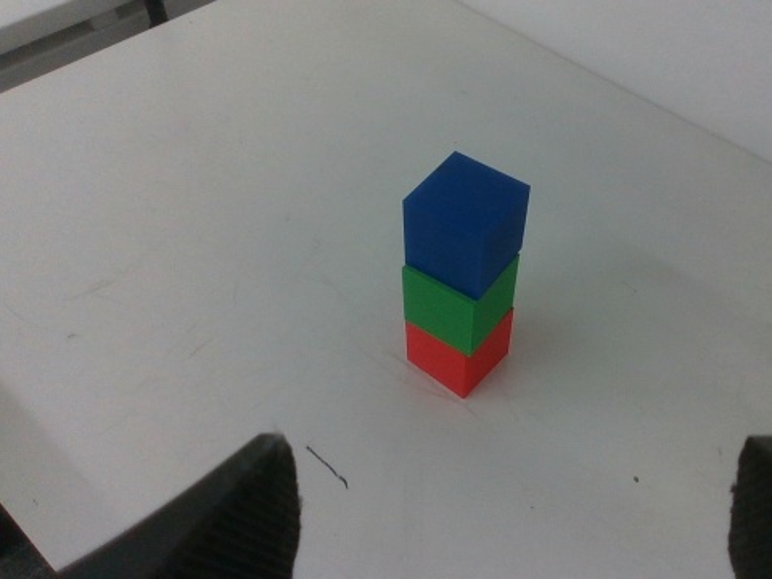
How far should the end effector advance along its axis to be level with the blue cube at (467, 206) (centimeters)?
The gripper's remaining advance to be level with the blue cube at (467, 206) is 27.2 cm.

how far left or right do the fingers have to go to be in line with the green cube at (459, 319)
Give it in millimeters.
With respect to the gripper tips, the lateral displacement of the green cube at (459, 319) is 18 mm to the left.

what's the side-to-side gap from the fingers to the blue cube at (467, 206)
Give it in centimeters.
Measured sideways from the fingers, the position of the blue cube at (467, 206) is 1.3 cm to the left.

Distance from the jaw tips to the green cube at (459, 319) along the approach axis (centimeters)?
In the gripper's forward direction, the gap from the tips to the green cube at (459, 319) measures 28.9 cm.

